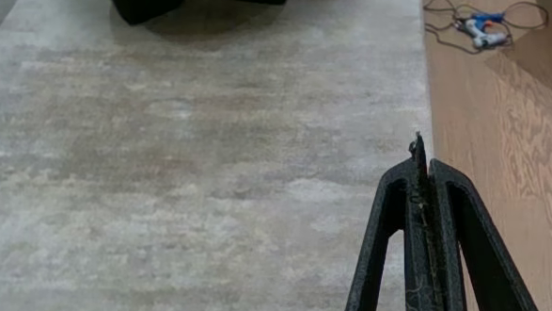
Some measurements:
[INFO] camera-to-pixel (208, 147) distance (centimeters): 168
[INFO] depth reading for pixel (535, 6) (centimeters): 203
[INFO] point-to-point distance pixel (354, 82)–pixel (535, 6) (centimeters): 75
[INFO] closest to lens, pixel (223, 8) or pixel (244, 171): pixel (244, 171)
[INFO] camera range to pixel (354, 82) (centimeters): 181
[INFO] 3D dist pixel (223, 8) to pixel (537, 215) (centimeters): 128
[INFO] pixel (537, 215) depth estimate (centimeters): 139
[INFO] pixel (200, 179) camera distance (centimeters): 159
